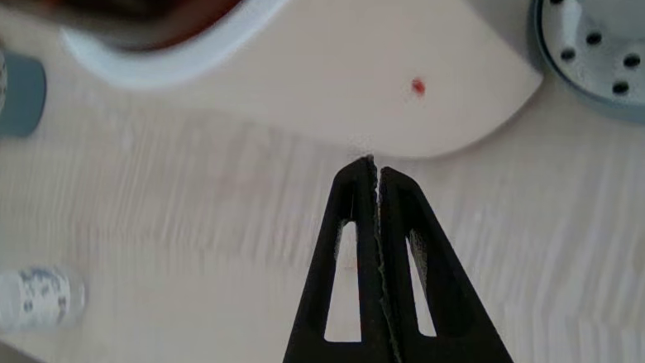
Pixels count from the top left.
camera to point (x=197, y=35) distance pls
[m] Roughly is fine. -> 0.19 m.
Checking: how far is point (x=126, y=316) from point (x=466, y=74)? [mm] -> 466 mm.
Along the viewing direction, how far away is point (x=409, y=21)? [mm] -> 216 mm.
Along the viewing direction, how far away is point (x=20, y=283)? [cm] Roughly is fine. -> 58 cm.
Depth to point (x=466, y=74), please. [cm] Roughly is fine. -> 27 cm.
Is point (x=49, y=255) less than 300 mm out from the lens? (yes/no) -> No.
